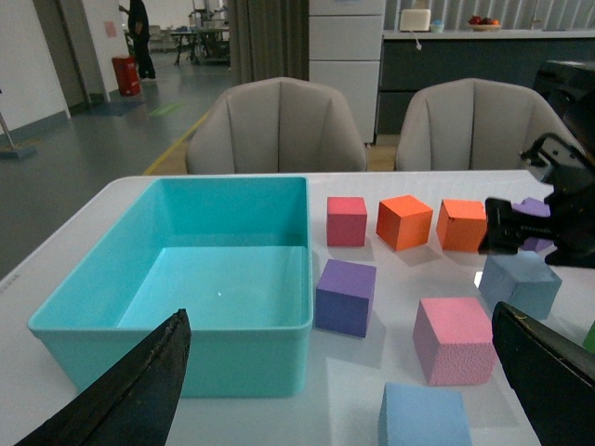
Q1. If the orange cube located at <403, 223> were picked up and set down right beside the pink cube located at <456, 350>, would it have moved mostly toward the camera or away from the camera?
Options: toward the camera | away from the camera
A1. toward the camera

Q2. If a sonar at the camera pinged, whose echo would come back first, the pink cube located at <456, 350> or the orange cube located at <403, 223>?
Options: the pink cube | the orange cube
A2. the pink cube

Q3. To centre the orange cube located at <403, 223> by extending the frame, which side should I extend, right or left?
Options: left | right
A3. right

